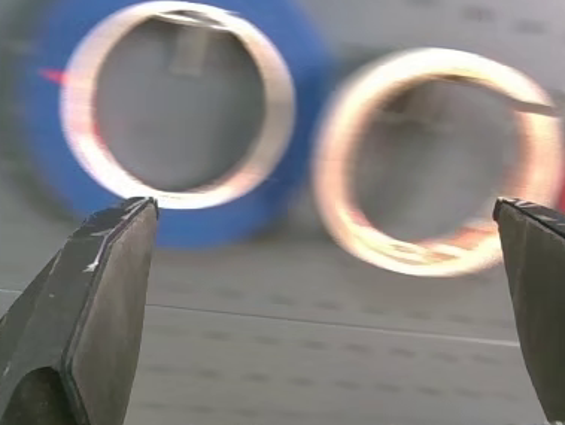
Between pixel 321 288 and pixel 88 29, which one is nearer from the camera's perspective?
pixel 88 29

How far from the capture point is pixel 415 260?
0.768ft

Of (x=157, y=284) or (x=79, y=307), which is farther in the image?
(x=157, y=284)

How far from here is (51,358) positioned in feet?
0.258

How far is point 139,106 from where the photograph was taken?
0.742ft

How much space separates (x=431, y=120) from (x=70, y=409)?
20.0 cm

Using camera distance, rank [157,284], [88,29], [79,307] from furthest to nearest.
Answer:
1. [157,284]
2. [88,29]
3. [79,307]

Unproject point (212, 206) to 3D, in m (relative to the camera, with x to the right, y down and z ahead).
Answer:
(-0.028, -0.003, 0.237)

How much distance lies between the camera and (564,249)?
0.323ft

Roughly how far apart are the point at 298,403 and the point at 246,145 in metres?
0.141

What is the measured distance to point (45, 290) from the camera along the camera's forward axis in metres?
0.090

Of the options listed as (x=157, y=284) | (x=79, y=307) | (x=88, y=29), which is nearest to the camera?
(x=79, y=307)

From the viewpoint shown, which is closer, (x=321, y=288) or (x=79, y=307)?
(x=79, y=307)

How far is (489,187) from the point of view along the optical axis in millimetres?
264

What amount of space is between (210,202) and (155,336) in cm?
7.7

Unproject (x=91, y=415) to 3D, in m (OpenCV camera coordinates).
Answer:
(-0.027, 0.029, 0.085)

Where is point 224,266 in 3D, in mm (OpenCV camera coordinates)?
(-25, 23, 262)

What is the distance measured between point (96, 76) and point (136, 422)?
17.1 centimetres

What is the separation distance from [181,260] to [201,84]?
7.9 centimetres

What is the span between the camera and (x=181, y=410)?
0.294m

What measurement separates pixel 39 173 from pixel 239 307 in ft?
0.345

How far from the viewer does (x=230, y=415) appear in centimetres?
30.0

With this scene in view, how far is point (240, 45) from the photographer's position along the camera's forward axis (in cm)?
21.9
